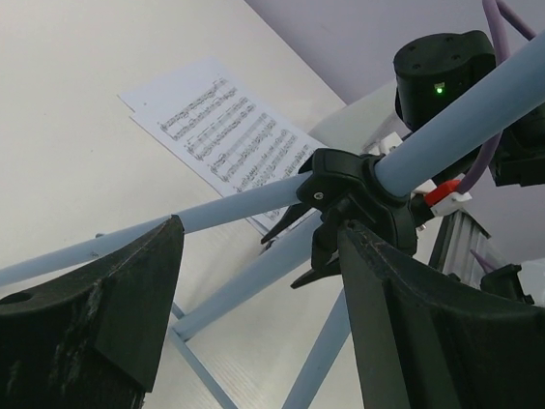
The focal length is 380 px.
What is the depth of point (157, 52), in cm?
57.8
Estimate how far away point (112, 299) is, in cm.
8.5
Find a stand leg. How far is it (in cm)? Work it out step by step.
Pixel: (336, 329)
Endpoints: (312, 349), (334, 360)
Size in pixels = sqrt((334 - 312)^2 + (360 - 349)^2) = 25 px
True size: about 1.3 cm
Depth = focal length * true size / size in pixels = 380 * 1.3 / 25 = 19.8 cm
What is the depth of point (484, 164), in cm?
21.0
